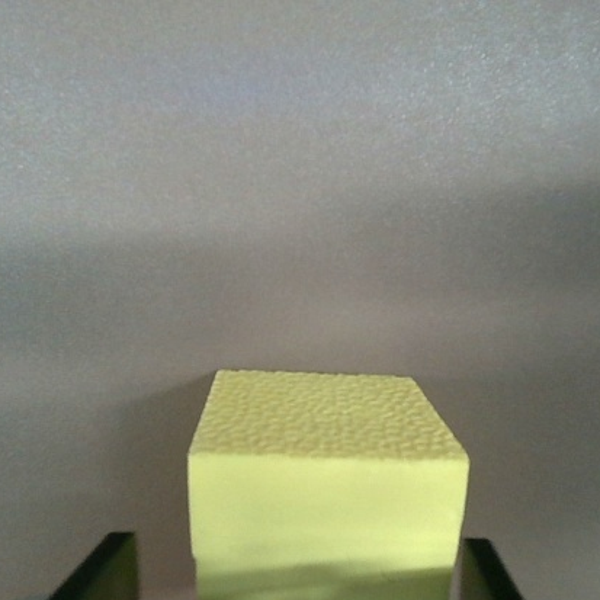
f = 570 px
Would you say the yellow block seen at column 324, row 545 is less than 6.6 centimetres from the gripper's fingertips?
Yes

